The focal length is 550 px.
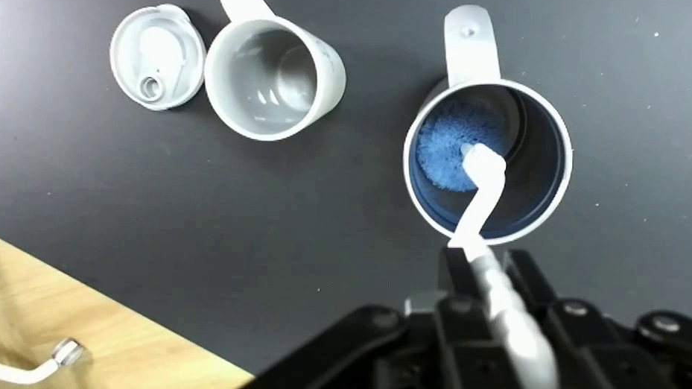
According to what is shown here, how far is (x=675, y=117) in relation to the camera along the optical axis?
1.514 feet

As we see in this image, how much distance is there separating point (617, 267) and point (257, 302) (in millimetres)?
362

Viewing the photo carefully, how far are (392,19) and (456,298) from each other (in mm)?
404

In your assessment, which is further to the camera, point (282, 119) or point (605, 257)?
point (605, 257)

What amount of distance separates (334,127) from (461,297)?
404 millimetres

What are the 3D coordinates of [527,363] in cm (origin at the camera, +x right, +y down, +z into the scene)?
(4.0, 3.7, 11.5)

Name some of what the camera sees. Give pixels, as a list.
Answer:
- clear lid (157,57)

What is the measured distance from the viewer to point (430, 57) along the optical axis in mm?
490

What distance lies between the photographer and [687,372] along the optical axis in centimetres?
10.6

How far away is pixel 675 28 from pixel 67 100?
0.563m

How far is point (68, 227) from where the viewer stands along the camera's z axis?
23.54 inches

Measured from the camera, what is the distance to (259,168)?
0.544 metres

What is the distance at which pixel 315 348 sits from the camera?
0.109 metres

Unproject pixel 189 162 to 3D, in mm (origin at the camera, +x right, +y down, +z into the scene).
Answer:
(-153, -31, 556)

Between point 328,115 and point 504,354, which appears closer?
point 504,354

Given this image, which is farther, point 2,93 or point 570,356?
point 2,93

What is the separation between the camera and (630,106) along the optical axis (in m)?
0.466

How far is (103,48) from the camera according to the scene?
548mm
